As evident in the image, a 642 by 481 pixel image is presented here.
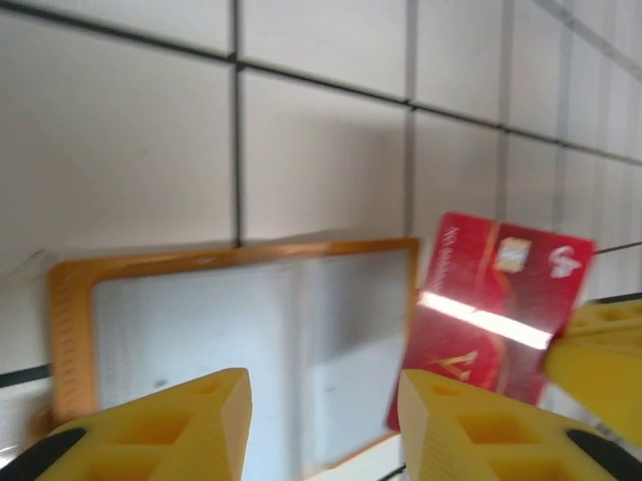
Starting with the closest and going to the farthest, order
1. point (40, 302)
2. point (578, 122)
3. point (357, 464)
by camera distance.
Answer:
1. point (40, 302)
2. point (357, 464)
3. point (578, 122)

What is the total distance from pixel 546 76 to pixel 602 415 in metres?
0.27

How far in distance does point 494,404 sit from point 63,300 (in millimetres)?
113

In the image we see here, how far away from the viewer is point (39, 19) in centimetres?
10.7

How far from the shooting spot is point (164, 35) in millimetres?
127

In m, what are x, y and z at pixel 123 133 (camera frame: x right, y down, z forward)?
(-0.060, -0.034, 0.122)

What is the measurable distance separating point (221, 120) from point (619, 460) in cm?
13.7

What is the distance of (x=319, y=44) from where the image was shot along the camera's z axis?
166 mm

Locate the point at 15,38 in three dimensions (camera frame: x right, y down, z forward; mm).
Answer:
(-80, -54, 104)

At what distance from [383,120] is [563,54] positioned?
0.23 meters

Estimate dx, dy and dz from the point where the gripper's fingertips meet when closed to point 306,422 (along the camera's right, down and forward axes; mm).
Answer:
(-7, 40, 70)

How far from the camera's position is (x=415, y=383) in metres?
0.08

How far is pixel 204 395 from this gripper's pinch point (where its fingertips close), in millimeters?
29

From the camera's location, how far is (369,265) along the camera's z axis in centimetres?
19.0

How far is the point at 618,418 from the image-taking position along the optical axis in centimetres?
12.5

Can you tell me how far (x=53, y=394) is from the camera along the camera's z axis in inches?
4.44

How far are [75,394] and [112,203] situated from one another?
0.06m

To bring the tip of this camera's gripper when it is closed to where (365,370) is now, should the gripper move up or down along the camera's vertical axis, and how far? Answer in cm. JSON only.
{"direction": "down", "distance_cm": 2.5}

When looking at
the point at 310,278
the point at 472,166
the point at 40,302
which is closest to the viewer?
the point at 40,302

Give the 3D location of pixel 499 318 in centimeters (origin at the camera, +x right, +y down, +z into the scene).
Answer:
(6.3, 2.6, 13.8)

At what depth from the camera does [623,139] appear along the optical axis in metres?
0.43

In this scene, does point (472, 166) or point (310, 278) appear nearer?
point (310, 278)

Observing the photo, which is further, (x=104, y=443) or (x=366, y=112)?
(x=366, y=112)

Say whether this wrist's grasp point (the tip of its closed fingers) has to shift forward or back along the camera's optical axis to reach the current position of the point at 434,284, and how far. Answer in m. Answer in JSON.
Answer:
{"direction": "forward", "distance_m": 0.044}

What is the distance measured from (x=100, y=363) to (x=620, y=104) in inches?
20.58

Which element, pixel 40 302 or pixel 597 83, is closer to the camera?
pixel 40 302

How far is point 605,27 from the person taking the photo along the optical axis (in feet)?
1.23
